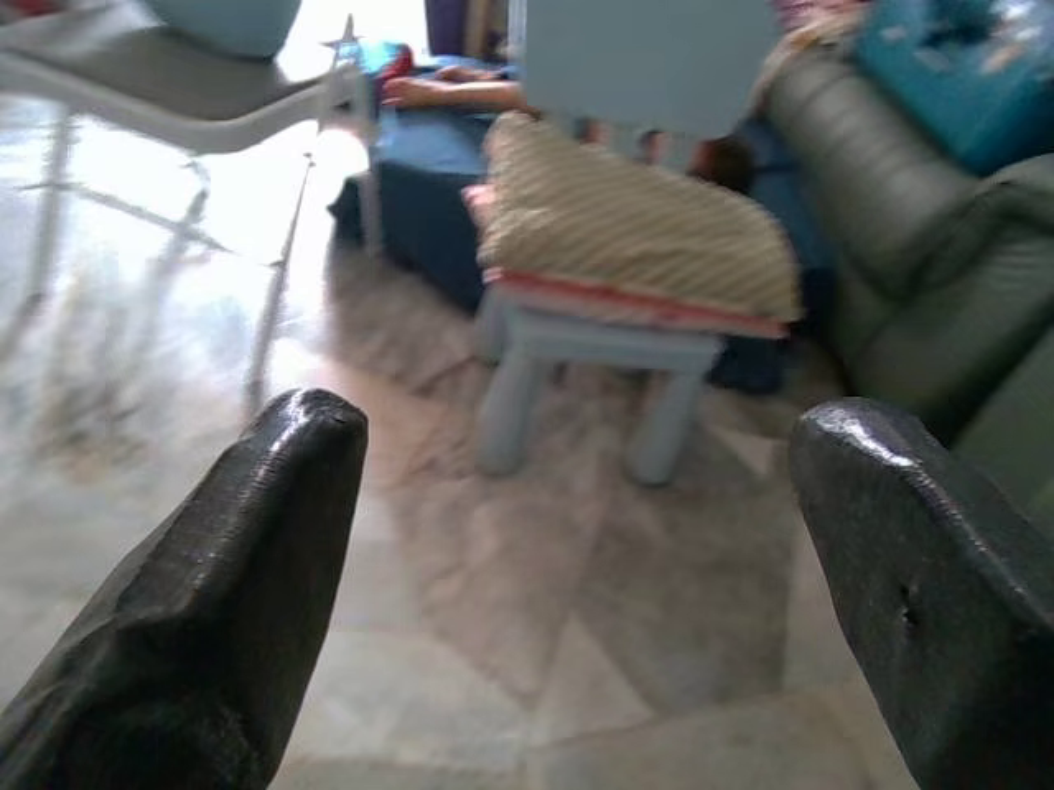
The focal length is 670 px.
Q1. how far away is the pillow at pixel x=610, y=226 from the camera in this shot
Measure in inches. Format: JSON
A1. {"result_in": 32.5}

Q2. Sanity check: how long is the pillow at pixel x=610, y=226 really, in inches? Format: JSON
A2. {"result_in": 15.7}

